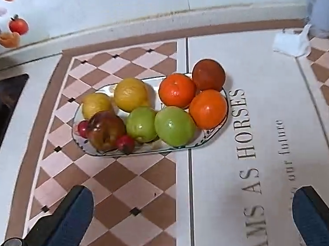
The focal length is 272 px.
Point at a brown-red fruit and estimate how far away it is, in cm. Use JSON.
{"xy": [209, 75], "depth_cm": 42.6}
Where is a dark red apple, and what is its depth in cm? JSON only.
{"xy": [105, 130], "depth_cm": 40.2}
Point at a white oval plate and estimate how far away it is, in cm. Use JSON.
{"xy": [214, 132], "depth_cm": 41.3}
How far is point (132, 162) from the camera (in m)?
0.433
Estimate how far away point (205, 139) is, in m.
0.415
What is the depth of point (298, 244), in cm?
31.8
